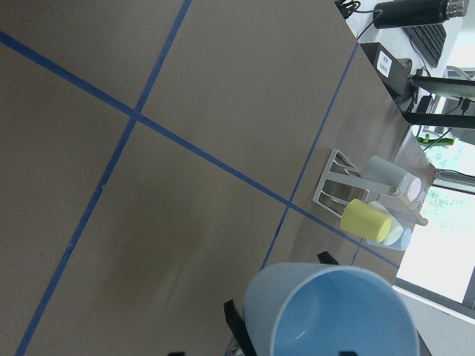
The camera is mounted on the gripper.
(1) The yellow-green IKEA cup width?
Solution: approx. 6.5cm
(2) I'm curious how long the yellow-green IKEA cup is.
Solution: approx. 9.6cm
